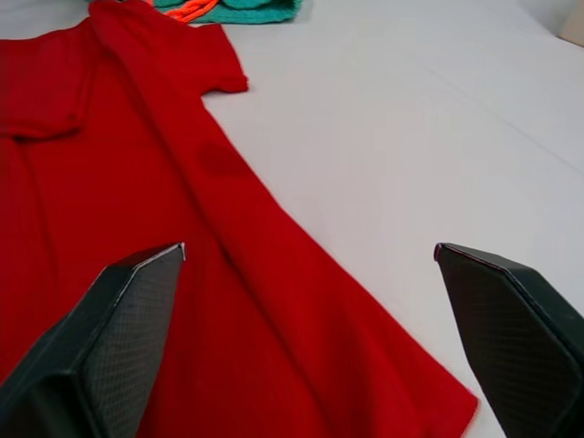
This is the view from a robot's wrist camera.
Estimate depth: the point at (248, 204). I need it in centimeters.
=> 21.5 centimeters
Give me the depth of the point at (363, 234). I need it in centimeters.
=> 21.2 centimeters
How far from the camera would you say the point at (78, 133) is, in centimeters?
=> 24.9 centimeters
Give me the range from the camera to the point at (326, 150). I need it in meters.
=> 0.261 meters
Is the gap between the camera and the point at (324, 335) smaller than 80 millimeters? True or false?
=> false
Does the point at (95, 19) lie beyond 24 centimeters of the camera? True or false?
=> true
